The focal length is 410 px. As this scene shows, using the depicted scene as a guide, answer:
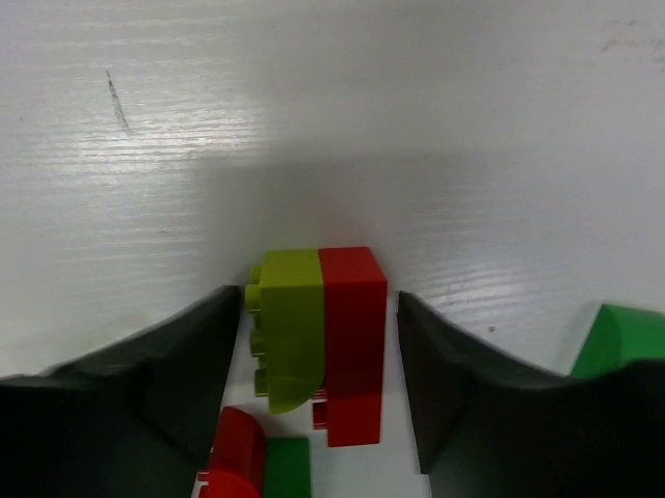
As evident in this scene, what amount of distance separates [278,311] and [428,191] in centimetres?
6.9

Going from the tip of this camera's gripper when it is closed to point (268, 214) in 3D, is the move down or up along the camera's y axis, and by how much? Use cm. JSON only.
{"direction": "up", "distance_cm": 3.0}

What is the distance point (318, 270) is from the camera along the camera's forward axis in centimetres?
13.1

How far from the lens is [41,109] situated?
0.127 m

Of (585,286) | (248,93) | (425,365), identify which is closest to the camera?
(425,365)

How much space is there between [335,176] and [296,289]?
0.146ft

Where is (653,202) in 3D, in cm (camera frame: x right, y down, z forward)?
(12.6, -2.0, 15.8)

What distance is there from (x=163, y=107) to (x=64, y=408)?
105mm

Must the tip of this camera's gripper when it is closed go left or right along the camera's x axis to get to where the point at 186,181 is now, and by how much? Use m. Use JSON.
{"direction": "left", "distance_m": 0.044}

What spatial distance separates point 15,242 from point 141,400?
106mm

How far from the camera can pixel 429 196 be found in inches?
5.85

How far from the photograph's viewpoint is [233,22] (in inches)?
4.89

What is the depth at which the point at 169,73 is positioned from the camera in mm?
127

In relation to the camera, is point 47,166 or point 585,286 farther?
point 585,286

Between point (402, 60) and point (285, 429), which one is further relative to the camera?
point (285, 429)

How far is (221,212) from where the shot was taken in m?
0.143

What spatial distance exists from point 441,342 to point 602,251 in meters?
0.112

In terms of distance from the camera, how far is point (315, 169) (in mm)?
141

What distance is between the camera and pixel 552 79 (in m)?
0.139

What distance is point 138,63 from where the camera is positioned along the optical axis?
125mm

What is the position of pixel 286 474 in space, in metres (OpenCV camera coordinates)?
(-0.018, 0.087, 0.159)

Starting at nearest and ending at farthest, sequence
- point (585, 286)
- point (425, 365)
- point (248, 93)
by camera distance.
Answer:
point (425, 365), point (248, 93), point (585, 286)

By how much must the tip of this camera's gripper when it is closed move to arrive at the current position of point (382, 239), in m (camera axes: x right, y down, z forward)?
(0.025, -0.022, 0.003)

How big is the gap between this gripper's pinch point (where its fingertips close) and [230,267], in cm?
3.3

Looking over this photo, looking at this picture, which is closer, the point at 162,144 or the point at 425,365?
the point at 425,365

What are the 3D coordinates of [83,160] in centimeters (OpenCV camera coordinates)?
(-8.2, -3.0, 13.3)

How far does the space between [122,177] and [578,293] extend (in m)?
0.181
